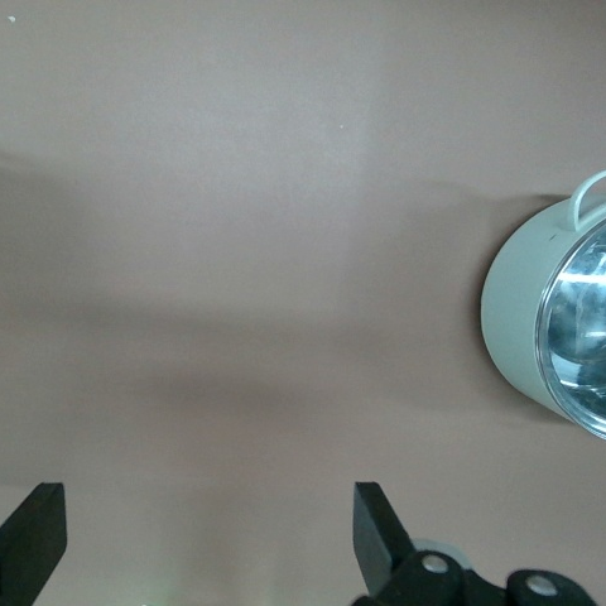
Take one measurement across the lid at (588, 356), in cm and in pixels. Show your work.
Real span ≈ 18.7 cm
Edge pixels: (588, 232), (588, 428)
Span in the image = 428 - 232 = 196 px
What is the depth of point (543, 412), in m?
0.601
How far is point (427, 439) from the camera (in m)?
0.609
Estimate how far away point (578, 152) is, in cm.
54.5
